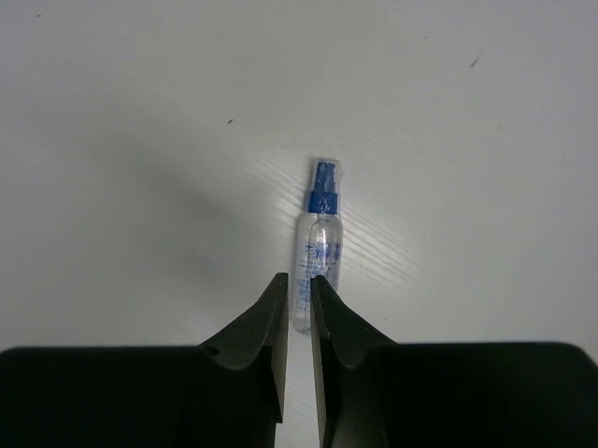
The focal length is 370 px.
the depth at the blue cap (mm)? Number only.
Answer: 267
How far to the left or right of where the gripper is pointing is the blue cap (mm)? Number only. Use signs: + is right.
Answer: 16
